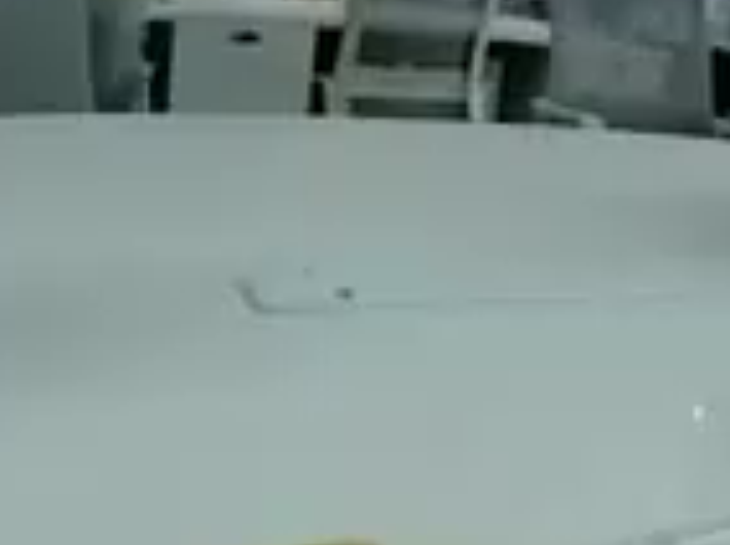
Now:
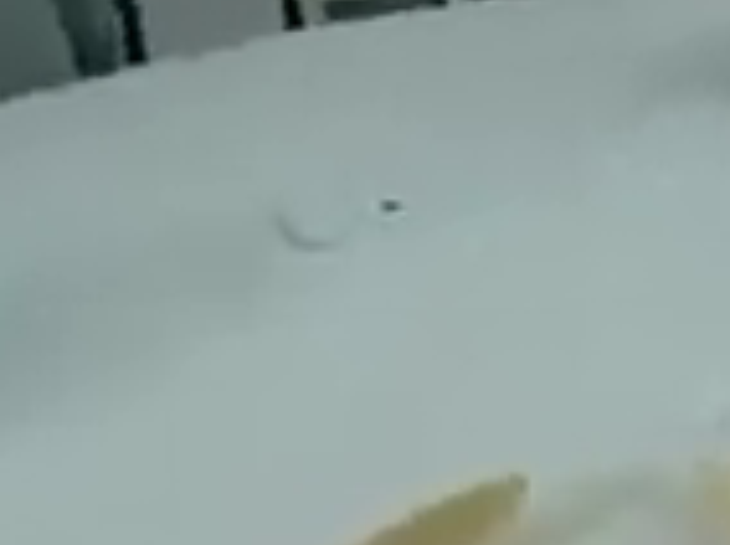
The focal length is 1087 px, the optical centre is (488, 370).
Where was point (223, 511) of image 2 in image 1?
[112, 526]
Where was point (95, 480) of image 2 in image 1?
[3, 472]
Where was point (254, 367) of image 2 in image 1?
[177, 407]
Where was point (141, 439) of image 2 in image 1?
[55, 447]
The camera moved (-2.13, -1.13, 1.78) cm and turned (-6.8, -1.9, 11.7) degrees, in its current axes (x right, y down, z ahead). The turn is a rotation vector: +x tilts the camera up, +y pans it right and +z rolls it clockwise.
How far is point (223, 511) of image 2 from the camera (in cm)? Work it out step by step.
Same point in image 1: (112, 526)
Lens distortion: too large to triangulate
Estimated depth ≈ 35.2 cm
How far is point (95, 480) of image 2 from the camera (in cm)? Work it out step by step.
Same point in image 1: (3, 472)
Lens distortion: too large to triangulate
Estimated depth ≈ 37.3 cm
